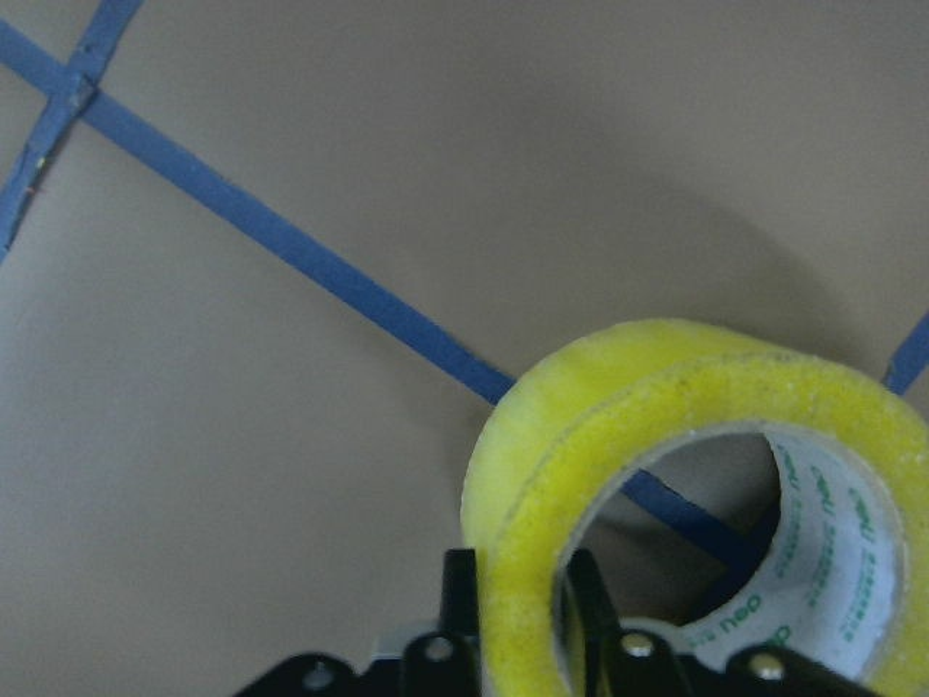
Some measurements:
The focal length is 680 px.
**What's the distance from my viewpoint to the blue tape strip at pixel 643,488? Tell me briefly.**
Maybe 19.9 centimetres.

